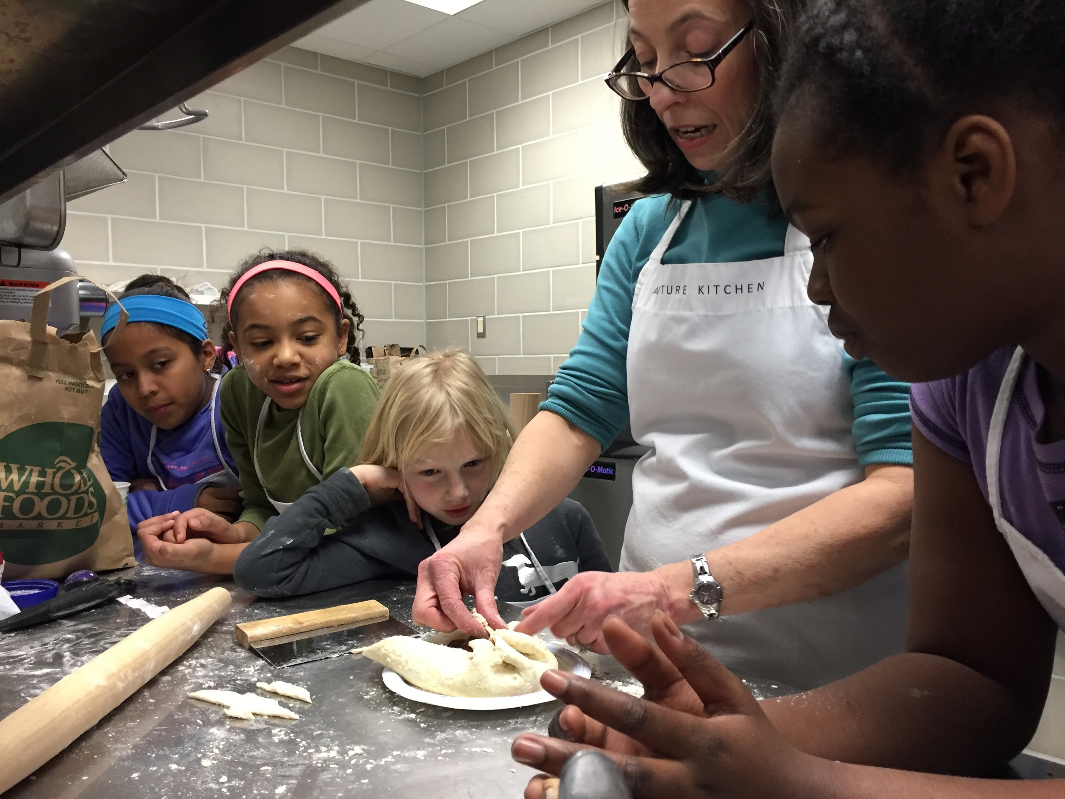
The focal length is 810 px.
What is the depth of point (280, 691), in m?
0.836
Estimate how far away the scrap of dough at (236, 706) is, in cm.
80.3
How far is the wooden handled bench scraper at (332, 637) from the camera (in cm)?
102.1
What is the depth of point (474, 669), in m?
0.851
